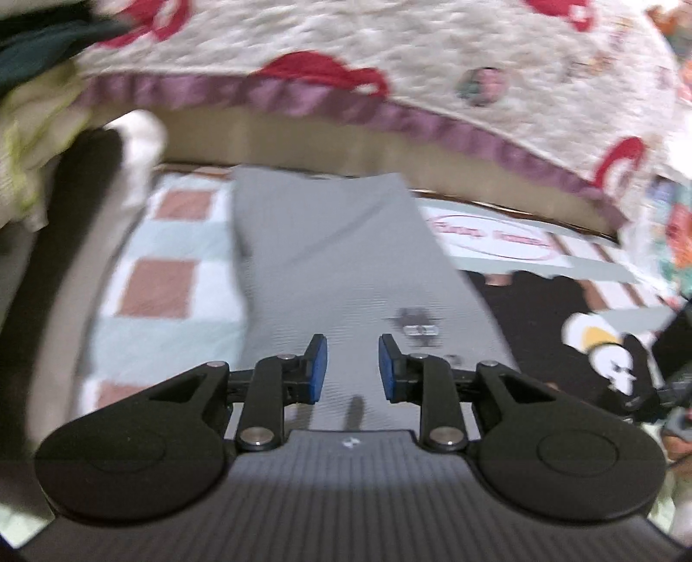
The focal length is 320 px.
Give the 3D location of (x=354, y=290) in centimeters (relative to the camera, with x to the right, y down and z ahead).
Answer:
(0.5, 2.1, 29.6)

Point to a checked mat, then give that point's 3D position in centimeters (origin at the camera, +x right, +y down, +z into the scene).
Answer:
[173,277], at (-16.6, 0.9, 27.5)

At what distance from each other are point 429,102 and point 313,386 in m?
0.429

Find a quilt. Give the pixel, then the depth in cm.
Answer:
(389, 56), 35.4 cm

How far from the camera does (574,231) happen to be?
0.608 m

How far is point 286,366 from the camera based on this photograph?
0.101 metres

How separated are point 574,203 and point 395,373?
699 mm

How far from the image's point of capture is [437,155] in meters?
0.474

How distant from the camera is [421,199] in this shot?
1.618ft

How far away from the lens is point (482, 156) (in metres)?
0.468

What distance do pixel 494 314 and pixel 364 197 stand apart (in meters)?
0.220

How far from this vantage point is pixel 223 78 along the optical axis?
1.086ft

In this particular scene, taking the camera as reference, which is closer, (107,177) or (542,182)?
(107,177)

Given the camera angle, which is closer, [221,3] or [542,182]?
[221,3]

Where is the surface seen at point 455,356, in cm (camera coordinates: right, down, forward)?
(9.8, 8.1, 27.9)

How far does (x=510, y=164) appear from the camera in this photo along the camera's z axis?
488 mm

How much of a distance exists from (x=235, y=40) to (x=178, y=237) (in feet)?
0.815

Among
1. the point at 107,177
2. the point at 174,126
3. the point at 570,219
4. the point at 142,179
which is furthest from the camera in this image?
the point at 570,219

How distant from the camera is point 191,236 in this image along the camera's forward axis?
12.52 inches
